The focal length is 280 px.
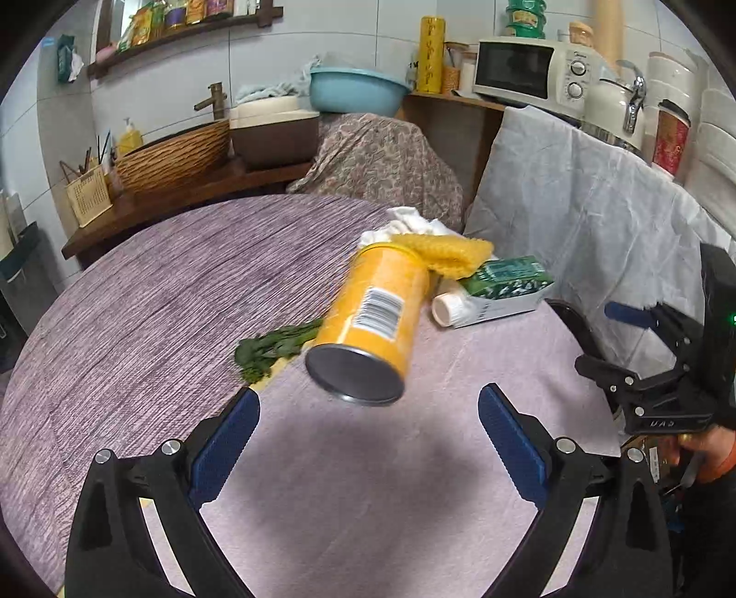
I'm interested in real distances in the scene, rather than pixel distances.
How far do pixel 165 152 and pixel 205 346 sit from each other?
0.603 metres

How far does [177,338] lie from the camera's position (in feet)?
0.744

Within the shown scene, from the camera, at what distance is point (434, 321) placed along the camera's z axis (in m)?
0.260

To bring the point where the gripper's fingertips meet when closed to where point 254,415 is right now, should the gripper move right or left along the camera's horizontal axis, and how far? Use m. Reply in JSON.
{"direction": "left", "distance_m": 0.046}

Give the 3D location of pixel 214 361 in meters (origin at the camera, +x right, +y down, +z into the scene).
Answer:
(-0.134, 0.047, 0.213)

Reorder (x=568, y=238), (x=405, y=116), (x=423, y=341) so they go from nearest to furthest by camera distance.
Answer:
1. (x=423, y=341)
2. (x=568, y=238)
3. (x=405, y=116)

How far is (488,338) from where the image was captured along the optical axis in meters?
0.247

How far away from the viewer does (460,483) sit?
154 millimetres

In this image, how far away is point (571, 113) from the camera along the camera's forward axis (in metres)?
0.459

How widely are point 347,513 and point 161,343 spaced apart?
0.226m

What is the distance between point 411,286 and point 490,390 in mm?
117

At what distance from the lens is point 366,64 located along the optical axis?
847 mm

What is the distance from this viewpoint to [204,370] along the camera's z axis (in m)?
0.206

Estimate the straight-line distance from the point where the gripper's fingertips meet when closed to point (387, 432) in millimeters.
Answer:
74

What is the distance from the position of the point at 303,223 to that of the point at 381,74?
582mm

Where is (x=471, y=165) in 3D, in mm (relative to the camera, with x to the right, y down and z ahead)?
(398, -555, 957)

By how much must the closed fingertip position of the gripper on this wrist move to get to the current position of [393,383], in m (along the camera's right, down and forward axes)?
(0.014, 0.013, 0.040)

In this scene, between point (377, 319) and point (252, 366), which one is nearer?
point (377, 319)

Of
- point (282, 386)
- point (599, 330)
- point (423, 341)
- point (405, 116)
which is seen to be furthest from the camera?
point (405, 116)

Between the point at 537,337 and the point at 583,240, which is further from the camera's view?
the point at 583,240

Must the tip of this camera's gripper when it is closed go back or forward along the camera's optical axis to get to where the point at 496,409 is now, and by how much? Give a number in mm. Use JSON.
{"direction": "back", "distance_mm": 39}

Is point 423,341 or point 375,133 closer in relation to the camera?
point 423,341

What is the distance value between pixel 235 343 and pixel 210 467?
0.180 meters

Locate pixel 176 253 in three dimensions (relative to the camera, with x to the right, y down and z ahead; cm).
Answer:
(-27.7, -7.7, 32.9)

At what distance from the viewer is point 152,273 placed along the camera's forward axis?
296 millimetres

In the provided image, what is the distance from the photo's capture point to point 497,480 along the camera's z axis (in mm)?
153

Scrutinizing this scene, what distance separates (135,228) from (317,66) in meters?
0.687
